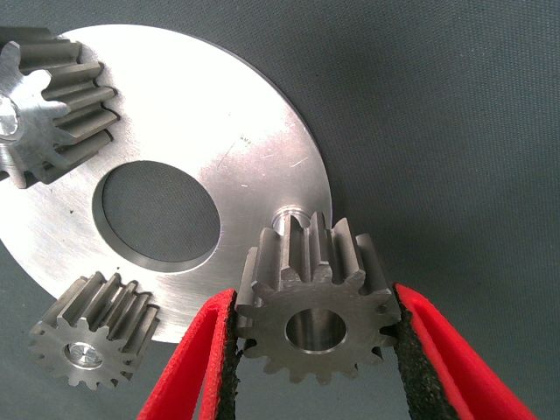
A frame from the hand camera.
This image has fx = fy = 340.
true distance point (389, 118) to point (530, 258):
9.0 cm
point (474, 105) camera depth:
11.4 cm
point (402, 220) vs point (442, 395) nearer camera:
point (442, 395)
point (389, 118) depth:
11.6 cm
